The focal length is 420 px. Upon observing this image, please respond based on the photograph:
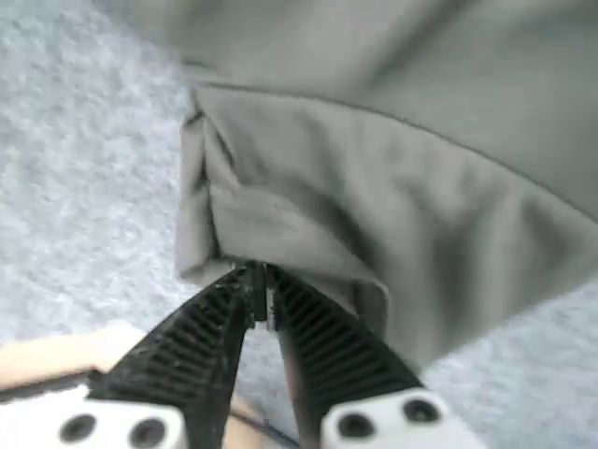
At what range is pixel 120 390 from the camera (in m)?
0.08

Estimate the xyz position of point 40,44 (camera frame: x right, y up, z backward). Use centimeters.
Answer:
(-6.8, 4.7, -11.5)

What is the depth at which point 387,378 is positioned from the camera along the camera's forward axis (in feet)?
0.28

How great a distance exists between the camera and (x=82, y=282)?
152 mm

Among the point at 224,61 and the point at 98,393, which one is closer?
the point at 98,393

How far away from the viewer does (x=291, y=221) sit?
0.442 feet

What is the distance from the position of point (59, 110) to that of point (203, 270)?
0.07m

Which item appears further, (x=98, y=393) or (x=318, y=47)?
(x=318, y=47)

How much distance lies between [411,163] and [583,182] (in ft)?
0.16

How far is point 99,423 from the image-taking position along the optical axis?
7.2 centimetres

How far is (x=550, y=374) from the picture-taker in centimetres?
16.5

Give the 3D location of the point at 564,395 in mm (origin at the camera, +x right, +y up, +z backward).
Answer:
(109, -71, -170)

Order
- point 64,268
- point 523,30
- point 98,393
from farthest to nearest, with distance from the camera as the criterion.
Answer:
point 64,268, point 523,30, point 98,393

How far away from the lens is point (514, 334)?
0.16 metres

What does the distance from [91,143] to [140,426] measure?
87 mm

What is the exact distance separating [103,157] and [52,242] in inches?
1.53

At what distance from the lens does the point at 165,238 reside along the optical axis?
0.14 meters

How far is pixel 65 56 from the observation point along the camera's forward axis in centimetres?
11.6

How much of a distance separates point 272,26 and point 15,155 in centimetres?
8.7

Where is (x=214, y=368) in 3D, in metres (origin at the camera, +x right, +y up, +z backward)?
(-0.017, -0.032, -0.090)

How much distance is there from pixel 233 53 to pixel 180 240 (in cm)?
6.1

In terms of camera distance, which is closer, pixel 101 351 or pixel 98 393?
pixel 98 393

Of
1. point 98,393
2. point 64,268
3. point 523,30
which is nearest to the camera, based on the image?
point 98,393
